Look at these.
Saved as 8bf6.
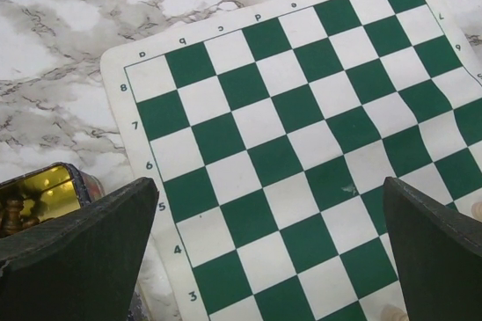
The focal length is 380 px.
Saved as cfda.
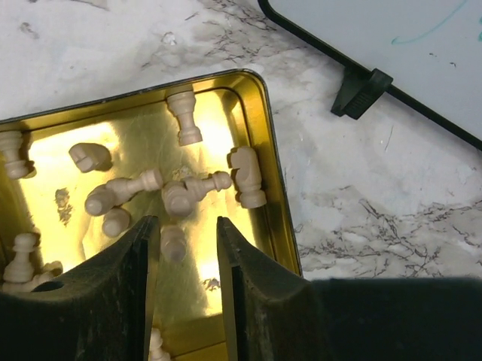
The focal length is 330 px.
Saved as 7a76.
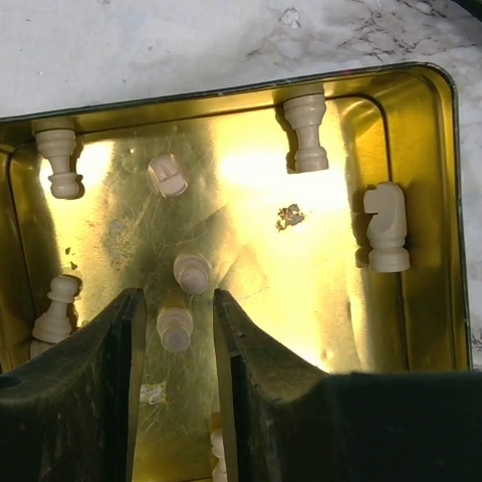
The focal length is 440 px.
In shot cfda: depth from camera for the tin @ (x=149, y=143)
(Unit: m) 0.210m.
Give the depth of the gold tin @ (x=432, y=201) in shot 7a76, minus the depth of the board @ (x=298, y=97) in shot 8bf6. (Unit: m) -0.175m.
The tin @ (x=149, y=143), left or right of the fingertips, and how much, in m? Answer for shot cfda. 0.026m to the left.
